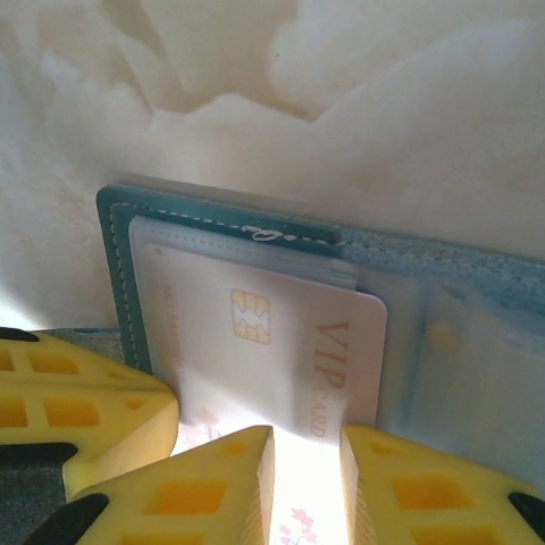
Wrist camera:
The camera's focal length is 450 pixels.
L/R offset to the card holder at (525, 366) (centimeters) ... right by 3.6
